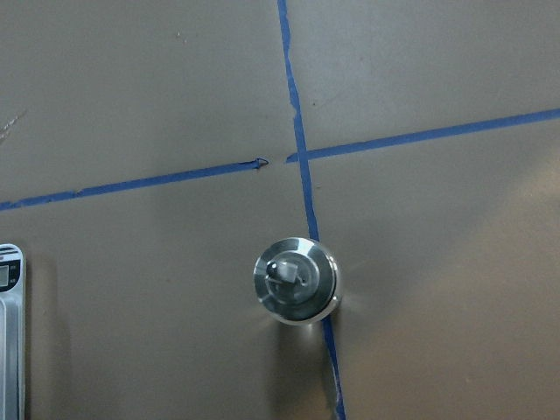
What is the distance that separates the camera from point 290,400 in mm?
391

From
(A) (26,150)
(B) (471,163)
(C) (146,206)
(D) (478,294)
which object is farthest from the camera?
(A) (26,150)

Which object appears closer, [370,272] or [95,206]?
[370,272]

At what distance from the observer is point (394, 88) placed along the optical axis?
17.48 inches

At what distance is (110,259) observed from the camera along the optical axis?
44.2 centimetres

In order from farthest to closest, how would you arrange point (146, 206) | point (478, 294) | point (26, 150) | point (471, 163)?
1. point (26, 150)
2. point (146, 206)
3. point (471, 163)
4. point (478, 294)

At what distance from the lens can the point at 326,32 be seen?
46.7 cm

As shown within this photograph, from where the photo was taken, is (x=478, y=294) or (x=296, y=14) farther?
(x=296, y=14)

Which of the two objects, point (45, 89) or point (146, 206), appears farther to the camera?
point (45, 89)

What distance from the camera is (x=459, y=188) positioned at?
1.358 ft

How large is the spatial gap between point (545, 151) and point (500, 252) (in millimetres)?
115

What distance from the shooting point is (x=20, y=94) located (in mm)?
501

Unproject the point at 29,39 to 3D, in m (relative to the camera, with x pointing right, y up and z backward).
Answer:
(-0.323, 0.217, -0.517)

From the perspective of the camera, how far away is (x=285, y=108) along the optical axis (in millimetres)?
454

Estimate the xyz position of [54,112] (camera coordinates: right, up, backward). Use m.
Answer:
(-0.274, 0.117, -0.490)

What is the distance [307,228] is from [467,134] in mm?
195

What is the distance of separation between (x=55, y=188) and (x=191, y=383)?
0.886ft

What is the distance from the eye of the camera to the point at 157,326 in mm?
421

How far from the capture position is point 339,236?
0.419 metres

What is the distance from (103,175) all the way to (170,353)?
213 mm

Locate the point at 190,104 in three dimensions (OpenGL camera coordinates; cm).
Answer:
(-10.5, 12.1, -46.9)

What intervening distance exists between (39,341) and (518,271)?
0.497m

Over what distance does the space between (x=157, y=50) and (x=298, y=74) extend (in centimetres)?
17.6
